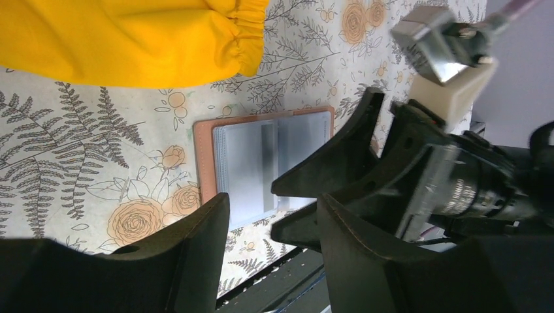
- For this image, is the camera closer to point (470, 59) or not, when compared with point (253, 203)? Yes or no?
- yes
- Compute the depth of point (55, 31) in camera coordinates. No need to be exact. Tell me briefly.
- 134 mm or so.
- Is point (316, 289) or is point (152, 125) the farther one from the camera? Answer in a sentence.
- It's point (316, 289).
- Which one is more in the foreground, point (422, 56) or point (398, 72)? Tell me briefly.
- Point (422, 56), it seems.
